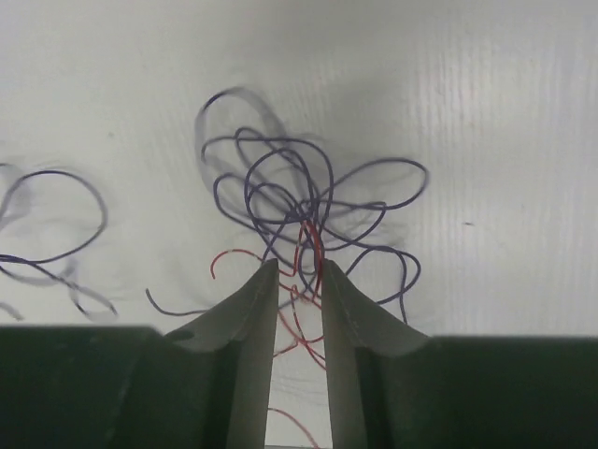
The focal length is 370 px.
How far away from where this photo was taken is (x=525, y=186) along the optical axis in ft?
0.611

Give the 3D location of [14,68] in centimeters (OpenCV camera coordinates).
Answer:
(-17.1, -9.6, 21.7)

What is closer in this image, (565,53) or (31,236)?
(565,53)

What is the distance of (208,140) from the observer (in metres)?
0.210

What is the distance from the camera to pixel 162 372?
40 mm

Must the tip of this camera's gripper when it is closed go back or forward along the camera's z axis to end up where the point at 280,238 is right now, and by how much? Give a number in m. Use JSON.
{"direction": "forward", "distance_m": 0.074}

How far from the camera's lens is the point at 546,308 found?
0.208 m

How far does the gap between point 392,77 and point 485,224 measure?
0.303 ft

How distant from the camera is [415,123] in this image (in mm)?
185

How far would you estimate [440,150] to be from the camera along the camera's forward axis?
188 millimetres

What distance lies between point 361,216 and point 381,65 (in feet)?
0.262

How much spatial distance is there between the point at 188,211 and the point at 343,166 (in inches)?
3.98

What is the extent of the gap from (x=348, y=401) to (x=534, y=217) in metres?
0.172

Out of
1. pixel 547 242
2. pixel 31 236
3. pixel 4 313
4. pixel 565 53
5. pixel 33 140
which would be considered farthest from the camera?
pixel 4 313

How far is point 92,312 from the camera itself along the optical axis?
278 mm

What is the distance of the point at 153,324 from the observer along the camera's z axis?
27.0 centimetres

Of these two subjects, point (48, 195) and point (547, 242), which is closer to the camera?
point (547, 242)

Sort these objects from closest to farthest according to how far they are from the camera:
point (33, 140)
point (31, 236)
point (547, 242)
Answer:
point (547, 242) < point (33, 140) < point (31, 236)

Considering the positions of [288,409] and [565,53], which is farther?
[288,409]

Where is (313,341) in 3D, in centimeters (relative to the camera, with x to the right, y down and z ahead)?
(0.9, 7.7, 24.8)

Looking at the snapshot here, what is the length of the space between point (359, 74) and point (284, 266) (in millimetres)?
119

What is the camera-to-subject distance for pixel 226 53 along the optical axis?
0.625 ft

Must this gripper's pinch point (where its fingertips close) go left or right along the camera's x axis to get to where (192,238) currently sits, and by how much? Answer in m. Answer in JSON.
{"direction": "left", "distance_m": 0.068}

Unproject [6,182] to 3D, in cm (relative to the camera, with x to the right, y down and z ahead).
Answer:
(-20.3, -3.2, 24.9)

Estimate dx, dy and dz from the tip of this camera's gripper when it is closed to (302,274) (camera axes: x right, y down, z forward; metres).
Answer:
(0.003, 0.011, 0.081)

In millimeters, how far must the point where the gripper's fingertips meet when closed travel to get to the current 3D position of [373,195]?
77

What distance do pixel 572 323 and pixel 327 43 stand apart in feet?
0.680
